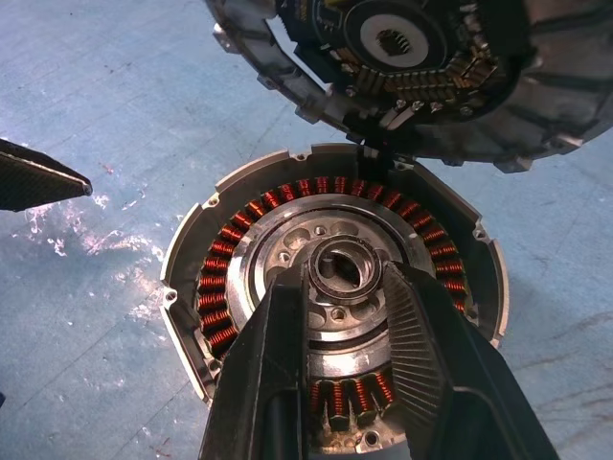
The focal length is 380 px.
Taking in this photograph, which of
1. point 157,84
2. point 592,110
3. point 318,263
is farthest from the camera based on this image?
point 157,84

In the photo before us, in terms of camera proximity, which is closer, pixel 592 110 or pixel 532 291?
pixel 592 110

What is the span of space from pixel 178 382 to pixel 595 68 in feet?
0.458

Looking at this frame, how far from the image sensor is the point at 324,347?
99 mm

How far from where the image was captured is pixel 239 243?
125mm

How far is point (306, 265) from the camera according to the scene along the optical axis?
0.106 meters

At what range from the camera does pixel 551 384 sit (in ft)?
0.420

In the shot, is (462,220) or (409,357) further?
(462,220)

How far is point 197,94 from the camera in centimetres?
22.8

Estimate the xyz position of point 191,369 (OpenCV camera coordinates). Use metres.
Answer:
(-0.030, 0.038, 0.102)

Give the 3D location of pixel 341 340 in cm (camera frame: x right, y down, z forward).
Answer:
(1.0, 2.9, 9.9)

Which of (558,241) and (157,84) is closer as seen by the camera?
(558,241)

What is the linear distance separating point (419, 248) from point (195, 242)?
0.072 metres

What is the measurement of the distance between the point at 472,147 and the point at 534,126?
0.064 ft

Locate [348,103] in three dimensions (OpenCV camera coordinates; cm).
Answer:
(1.4, -3.9, 11.4)

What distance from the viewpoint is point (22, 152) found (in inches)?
4.93

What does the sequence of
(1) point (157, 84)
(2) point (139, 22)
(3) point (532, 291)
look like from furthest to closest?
(2) point (139, 22)
(1) point (157, 84)
(3) point (532, 291)

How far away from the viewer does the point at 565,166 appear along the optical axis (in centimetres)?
18.7

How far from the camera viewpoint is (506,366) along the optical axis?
0.208 ft

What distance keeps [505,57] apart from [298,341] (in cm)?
6.9

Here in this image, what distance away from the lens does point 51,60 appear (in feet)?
0.833

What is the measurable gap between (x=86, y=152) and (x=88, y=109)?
39mm

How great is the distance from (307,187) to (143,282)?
8.1 cm
